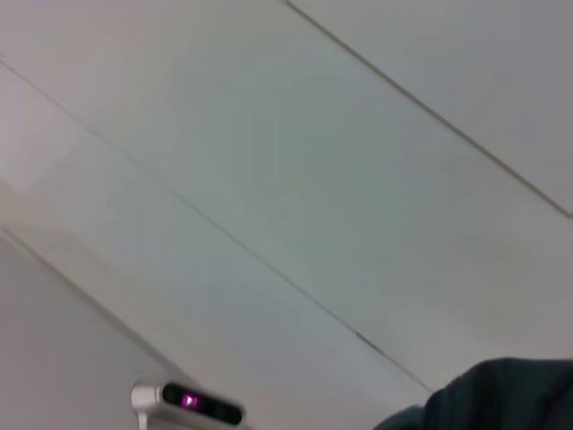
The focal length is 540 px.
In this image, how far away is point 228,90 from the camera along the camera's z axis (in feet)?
1.852

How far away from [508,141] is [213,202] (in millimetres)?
404

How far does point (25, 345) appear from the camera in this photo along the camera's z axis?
1.427m

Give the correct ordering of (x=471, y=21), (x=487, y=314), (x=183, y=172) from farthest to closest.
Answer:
(x=183, y=172), (x=487, y=314), (x=471, y=21)

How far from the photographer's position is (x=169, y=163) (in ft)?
2.356

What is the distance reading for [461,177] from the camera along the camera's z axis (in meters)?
0.483

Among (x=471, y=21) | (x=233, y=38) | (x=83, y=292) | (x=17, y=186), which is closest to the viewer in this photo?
(x=471, y=21)

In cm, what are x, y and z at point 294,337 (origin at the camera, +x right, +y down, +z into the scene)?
(0.2, 19.2, 86.8)

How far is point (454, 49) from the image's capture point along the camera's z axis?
0.406 metres

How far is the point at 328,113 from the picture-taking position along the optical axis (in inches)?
20.21

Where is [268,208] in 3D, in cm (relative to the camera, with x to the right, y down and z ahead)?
(-3.0, -1.1, 66.8)

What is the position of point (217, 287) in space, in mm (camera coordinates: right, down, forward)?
(-125, 115, 894)

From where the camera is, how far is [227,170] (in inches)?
25.94

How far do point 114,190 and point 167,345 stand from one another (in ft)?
1.830

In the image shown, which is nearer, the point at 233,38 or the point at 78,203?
the point at 233,38

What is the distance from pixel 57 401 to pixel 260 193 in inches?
41.49

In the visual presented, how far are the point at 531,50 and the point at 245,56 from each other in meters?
0.257

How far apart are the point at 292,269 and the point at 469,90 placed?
0.379m

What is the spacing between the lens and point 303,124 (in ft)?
1.773

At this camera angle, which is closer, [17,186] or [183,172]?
[183,172]

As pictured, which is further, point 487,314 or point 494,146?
point 487,314

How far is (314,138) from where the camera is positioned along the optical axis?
0.545 meters

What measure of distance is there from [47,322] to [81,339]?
9.9 cm
